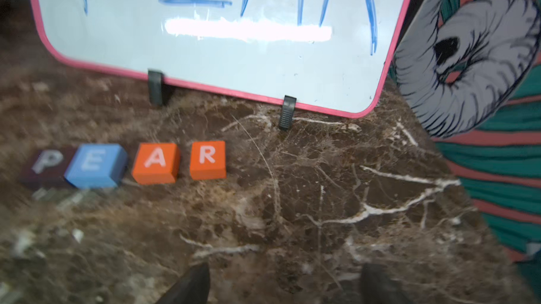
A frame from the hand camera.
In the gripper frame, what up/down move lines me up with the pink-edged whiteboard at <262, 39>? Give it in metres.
Up by 0.10 metres
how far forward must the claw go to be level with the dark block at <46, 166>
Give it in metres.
Roughly 0.07 metres
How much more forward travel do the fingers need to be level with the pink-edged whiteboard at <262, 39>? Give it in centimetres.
Roughly 16 centimetres
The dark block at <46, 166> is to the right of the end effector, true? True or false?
False
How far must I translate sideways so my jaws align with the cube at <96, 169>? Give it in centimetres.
Left by 15 centimetres
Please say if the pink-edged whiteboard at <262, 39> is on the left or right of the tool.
Left
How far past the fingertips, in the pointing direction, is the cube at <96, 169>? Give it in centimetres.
Roughly 7 centimetres
